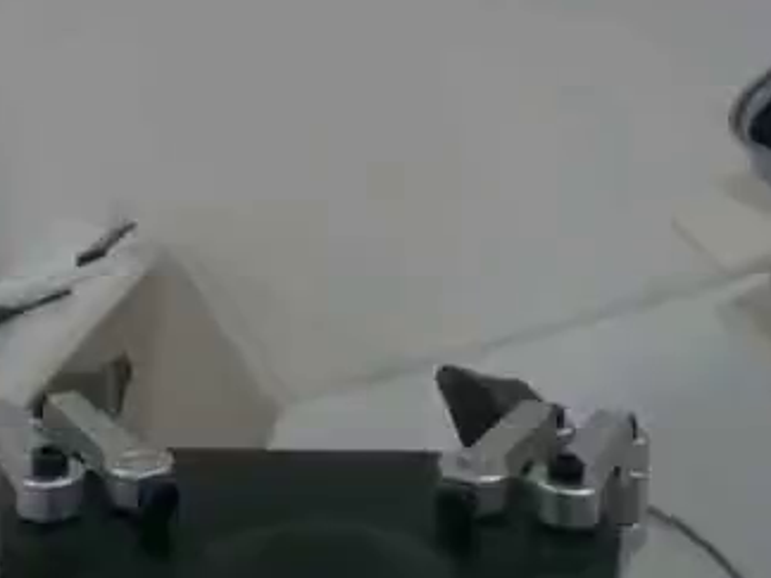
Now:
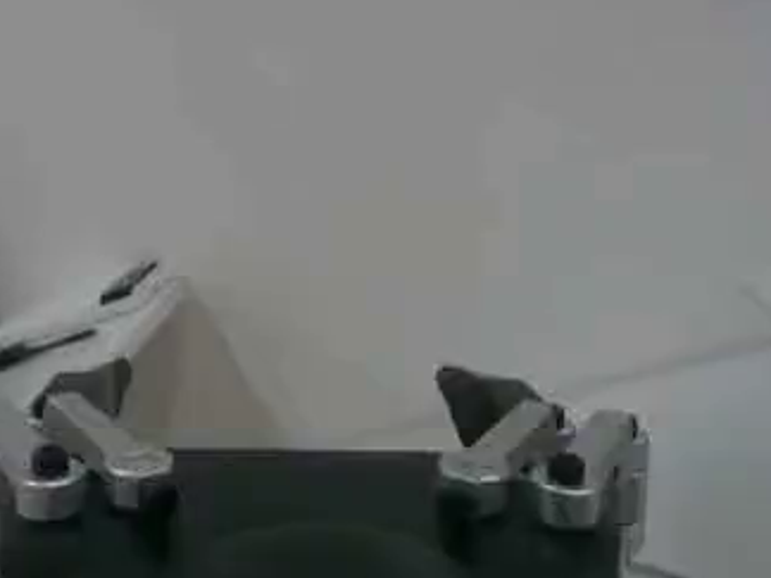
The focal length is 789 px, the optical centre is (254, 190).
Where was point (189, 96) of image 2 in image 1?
[157, 60]
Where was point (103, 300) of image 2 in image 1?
[79, 262]
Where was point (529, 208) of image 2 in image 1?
[489, 160]
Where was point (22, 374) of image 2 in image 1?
[2, 335]
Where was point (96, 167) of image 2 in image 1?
[69, 133]
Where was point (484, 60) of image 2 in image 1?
[442, 17]
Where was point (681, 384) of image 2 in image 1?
[635, 324]
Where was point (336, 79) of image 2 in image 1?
[300, 39]
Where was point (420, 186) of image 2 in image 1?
[383, 142]
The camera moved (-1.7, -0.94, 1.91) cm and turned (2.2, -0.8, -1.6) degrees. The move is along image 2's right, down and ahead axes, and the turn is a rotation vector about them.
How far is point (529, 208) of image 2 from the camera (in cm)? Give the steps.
Match in image 1: (489, 160)
Lens distortion: small
Corrected for the turn = (489, 160) rotated by (-2.2, 0.8, 1.6) degrees = (501, 197)
Shift in x = 501 - 529 = -28 px
Pixels from centre = 501 - 254 = 247 px
Depth = (focal length · move right - pixels from centre · move ahead) / shift = (789 · (-1.7) - 247 · 1.91) / (-28) = (-1341.3 - 471.77) / (-28) = -1813.07 / (-28) = 64.8 cm
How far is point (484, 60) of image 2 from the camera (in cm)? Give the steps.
Match in image 1: (442, 17)
Lens distortion: small
Corrected for the turn = (442, 17) rotated by (-2.2, 0.8, 1.6) degrees = (457, 53)
Shift in x = 457 - 484 = -27 px
Pixels from centre = 457 - 254 = 203 px
Depth = (focal length · move right - pixels from centre · move ahead) / shift = (789 · (-1.7) - 203 · 1.91) / (-27) = (-1341.3 - 387.73) / (-27) = -1729.03 / (-27) = 64.0 cm
